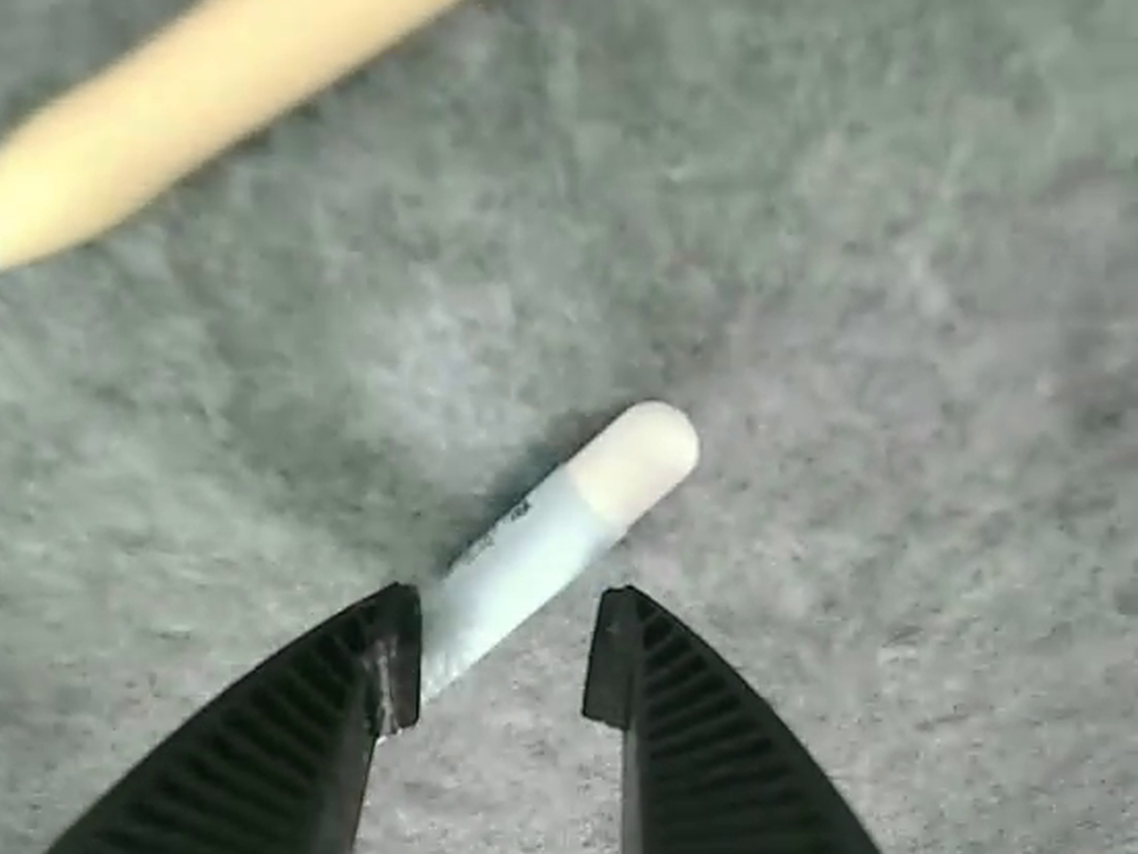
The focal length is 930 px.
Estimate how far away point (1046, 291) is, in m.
0.12
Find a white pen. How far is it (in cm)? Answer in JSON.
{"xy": [541, 539], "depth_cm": 11.7}
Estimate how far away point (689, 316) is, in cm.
11.2
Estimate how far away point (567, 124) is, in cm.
9.7
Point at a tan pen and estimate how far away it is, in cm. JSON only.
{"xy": [190, 85], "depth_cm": 8.1}
